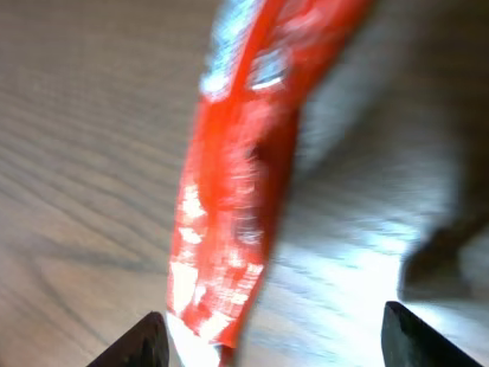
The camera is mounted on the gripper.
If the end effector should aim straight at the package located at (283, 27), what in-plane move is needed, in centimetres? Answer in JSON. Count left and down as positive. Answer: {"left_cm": -0.4, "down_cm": -7.0}
